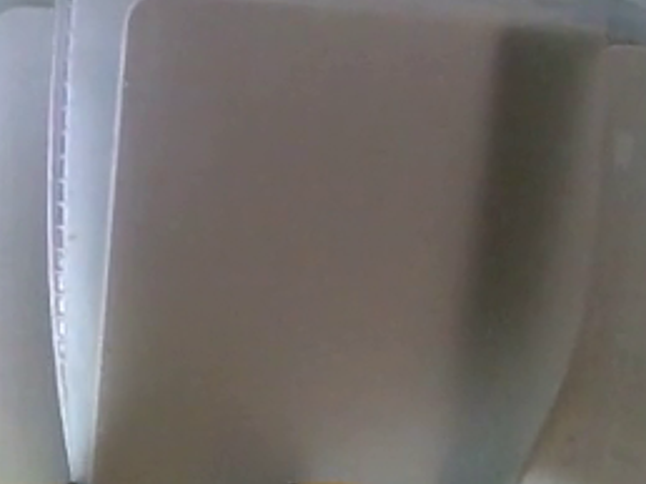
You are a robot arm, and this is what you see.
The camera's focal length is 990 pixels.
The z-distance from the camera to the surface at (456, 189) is 93 millimeters.
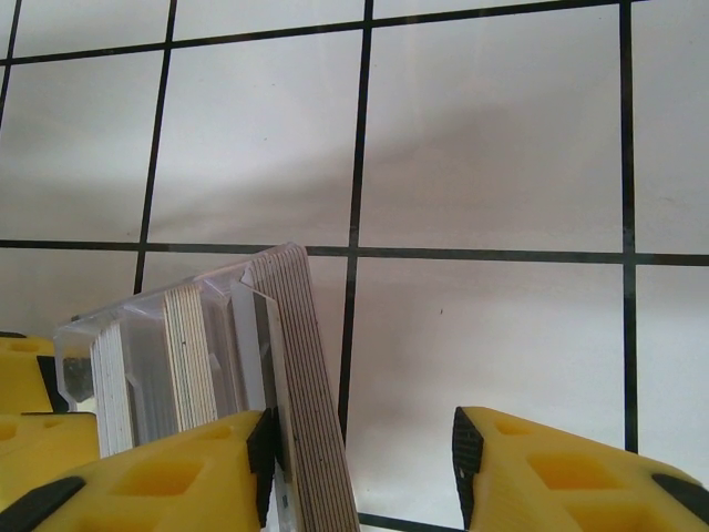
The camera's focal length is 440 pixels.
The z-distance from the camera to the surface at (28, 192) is 221 millimeters.
